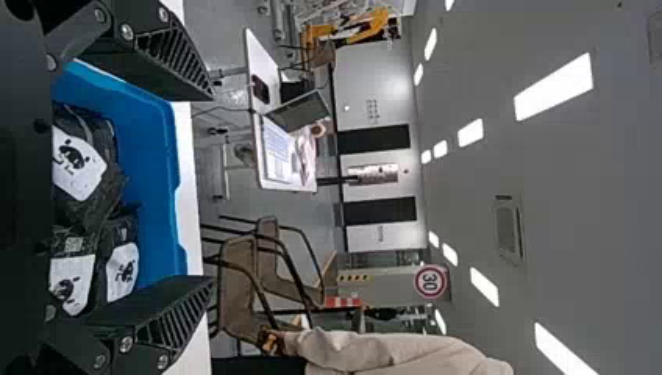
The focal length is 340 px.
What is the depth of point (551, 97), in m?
2.857
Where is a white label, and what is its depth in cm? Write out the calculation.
Position in the image: (122, 263)
Edge pixels: (106, 271), (136, 271)
Apparent size = 136 − 106 = 30 px
Real size ≈ 3.7 cm
Depth = focal length × real size ÷ apparent size = 340 × 3.7 ÷ 30 = 41.9 cm
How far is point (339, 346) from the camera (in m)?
0.954
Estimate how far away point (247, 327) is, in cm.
155.7
